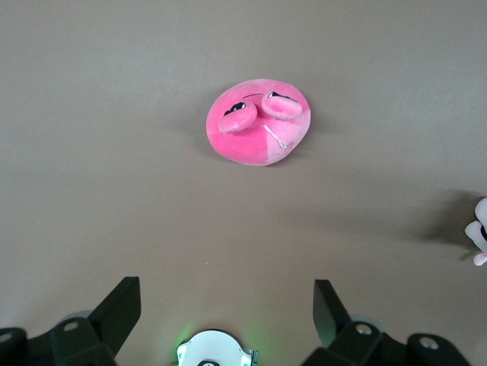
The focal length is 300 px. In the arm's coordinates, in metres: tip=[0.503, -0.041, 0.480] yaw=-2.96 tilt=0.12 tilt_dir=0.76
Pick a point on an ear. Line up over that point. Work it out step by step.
Ear: pixel (240, 116)
Spot straight below the gripper: (262, 182)
Error right in the image: about -0.021 m
Error up in the image: about 0.122 m
Image right, in the arm's axes = (cos(yaw), sin(yaw)) = (cos(-2.96), sin(-2.96)) = (-0.984, -0.181)
Image up, in the arm's axes = (-sin(yaw), cos(yaw)) = (0.181, -0.984)
Move = error right * image right + error up * image up = -0.021 * (-0.984, -0.181) + 0.122 * (0.181, -0.984) = (0.043, -0.116) m
New position = tip + move = (0.503, -0.041) + (0.043, -0.116) = (0.546, -0.157) m
Distance to move = sqrt(0.043^2 + (-0.116)^2) = 0.124 m
Lined up to begin with (within 0.02 m)? 0.124 >= 0.02, so no
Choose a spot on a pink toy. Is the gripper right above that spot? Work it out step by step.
Pink toy: pixel (257, 121)
Spot straight below the gripper: (262, 182)
Error right in the image: about 0.001 m
Error up in the image: about 0.115 m
Image right, in the arm's axes = (cos(yaw), sin(yaw)) = (cos(-2.96), sin(-2.96)) = (-0.984, -0.181)
Image up, in the arm's axes = (-sin(yaw), cos(yaw)) = (0.181, -0.984)
Move = error right * image right + error up * image up = 0.001 * (-0.984, -0.181) + 0.115 * (0.181, -0.984) = (0.020, -0.113) m
New position = tip + move = (0.503, -0.041) + (0.020, -0.113) = (0.523, -0.154) m
Distance to move = sqrt(0.020^2 + (-0.113)^2) = 0.115 m
Lined up (within 0.02 m)? 0.115 >= 0.02, so no
